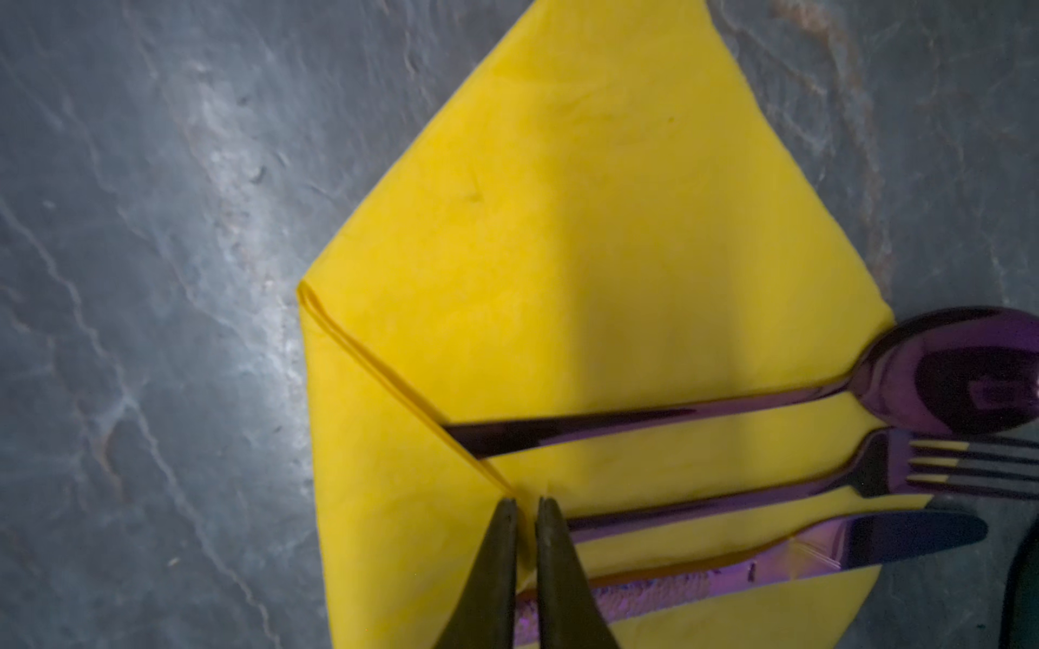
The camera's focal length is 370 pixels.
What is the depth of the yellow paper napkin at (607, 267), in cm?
9.7
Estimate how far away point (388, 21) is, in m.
0.08
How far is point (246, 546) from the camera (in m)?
0.09
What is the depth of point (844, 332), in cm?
11.4
